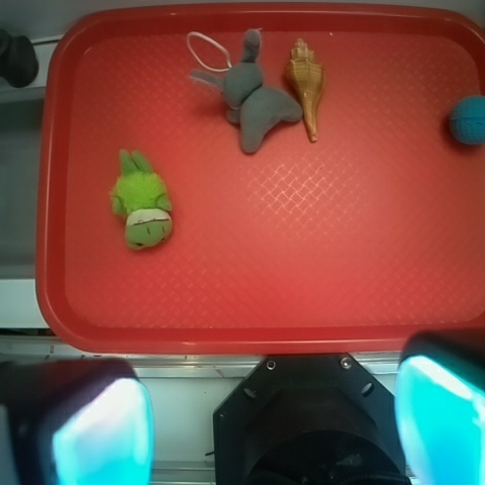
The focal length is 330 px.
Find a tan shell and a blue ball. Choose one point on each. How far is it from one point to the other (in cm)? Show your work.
Tan shell: pixel (306, 85), depth ~ 26.6 cm
Blue ball: pixel (475, 119), depth ~ 24.9 cm
Difference in the image plane ~ 13.4 cm
Depth difference = 26.6 - 24.9 = 1.7 cm
Straight-line distance = sqrt(difference in the image plane**2 + depth difference**2) = sqrt(13.4**2 + 1.7**2) = 13.5 cm
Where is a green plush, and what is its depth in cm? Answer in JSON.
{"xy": [142, 206], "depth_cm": 24.8}
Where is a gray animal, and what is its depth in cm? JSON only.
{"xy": [251, 100], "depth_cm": 25.2}
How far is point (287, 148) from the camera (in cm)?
27.9
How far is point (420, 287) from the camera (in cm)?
27.2
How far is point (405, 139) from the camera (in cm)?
28.2
